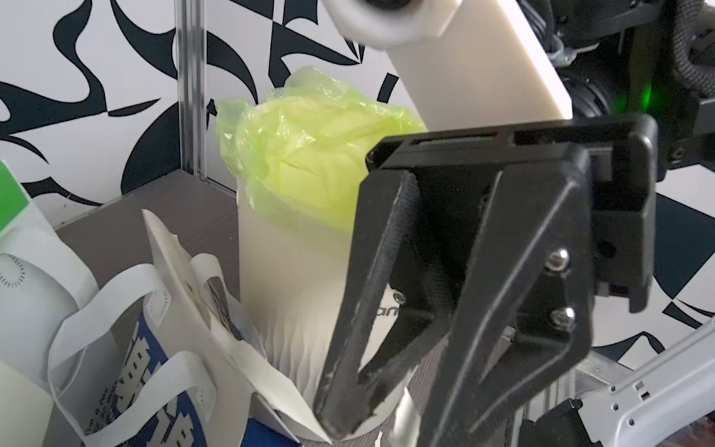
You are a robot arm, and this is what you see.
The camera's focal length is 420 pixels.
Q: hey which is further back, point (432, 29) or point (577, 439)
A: point (577, 439)
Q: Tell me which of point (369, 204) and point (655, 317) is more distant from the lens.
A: point (655, 317)
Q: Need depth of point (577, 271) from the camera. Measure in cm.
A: 11.7
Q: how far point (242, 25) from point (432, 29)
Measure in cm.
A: 71.8
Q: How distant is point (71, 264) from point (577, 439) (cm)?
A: 46.5
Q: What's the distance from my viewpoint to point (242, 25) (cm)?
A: 75.2
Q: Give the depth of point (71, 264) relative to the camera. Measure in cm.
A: 32.3
